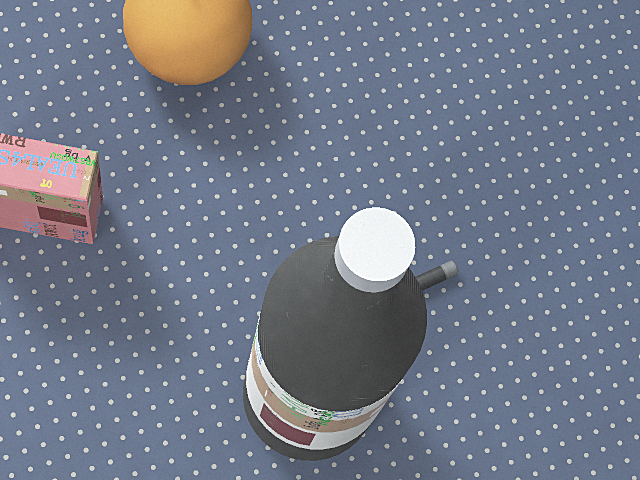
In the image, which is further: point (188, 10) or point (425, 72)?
point (425, 72)

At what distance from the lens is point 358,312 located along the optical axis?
674mm

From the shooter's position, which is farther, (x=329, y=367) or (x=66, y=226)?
(x=66, y=226)

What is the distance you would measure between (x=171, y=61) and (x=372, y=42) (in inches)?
5.38

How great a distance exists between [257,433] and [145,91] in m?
0.216

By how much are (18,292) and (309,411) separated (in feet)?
0.743

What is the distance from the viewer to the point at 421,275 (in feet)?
3.074

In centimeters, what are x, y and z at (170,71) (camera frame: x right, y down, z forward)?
(-8.5, -9.6, 92.2)

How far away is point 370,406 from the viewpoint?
0.771 meters

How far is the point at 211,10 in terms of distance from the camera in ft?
2.977

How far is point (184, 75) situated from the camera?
92.4 cm

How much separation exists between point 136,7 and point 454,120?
0.667ft

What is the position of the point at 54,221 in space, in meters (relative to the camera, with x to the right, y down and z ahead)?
(-0.148, -0.010, 0.900)

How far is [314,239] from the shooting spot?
94.5 cm

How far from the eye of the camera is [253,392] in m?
0.845

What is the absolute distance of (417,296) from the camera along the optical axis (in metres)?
0.733

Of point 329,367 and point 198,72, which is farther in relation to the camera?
point 198,72
